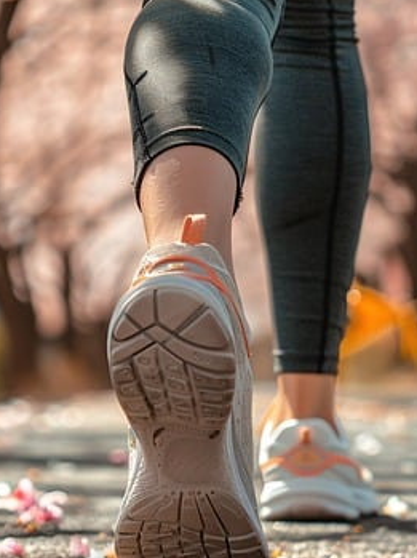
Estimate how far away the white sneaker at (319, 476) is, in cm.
278.9
